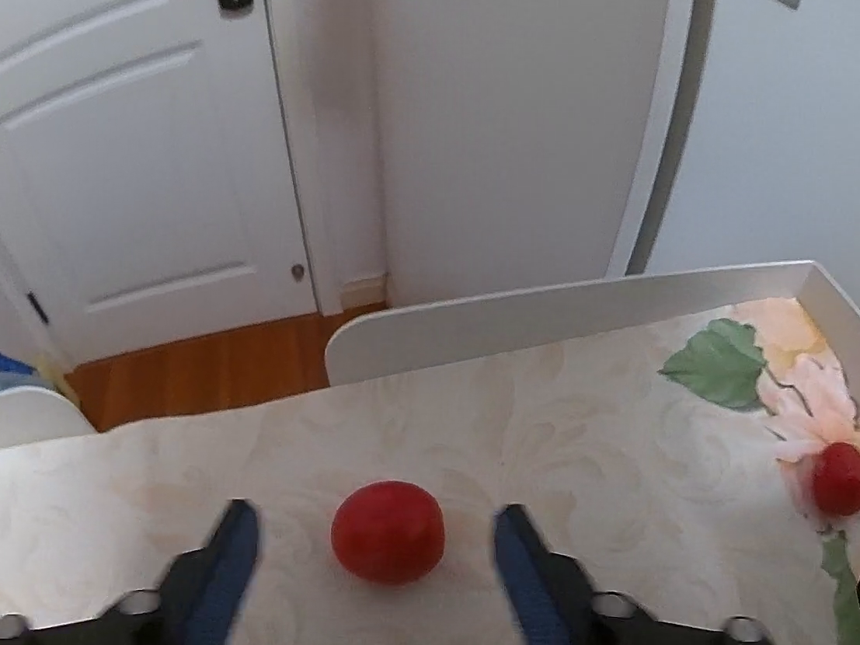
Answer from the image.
true width of the red tomato at (388,535): 3.2 cm.
